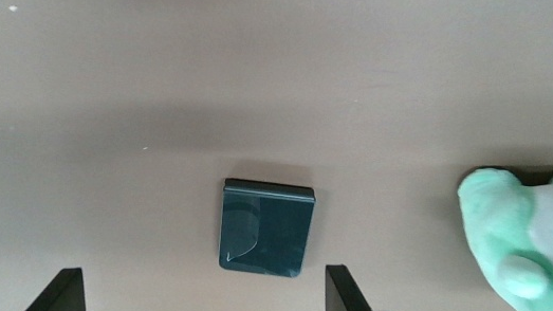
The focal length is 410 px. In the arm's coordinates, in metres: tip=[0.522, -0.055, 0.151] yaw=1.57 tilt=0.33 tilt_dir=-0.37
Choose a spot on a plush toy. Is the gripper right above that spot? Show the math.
Plush toy: at (515, 222)
Going straight down, the gripper lands at: (240, 119)
Offset right in the picture ≈ 0.175 m
Offset up in the picture ≈ -0.038 m
Picture right, in the arm's axes = (cos(yaw), sin(yaw)) = (cos(1.57), sin(1.57)) = (0.001, 1.000)
Picture up, in the arm's axes = (-sin(yaw), cos(yaw)) = (-1.000, 0.001)
Move = offset right · picture right + offset up · picture up = 0.175 · (0.001, 1.000) + (-0.038) · (-1.000, 0.001) = (0.038, 0.175) m
New position = tip + move = (0.522, -0.055) + (0.038, 0.175) = (0.560, 0.120) m
Length of the move = √(0.038² + 0.175²) = 0.179 m
Lined up (within 0.02 m)? 0.179 ≥ 0.02, so no
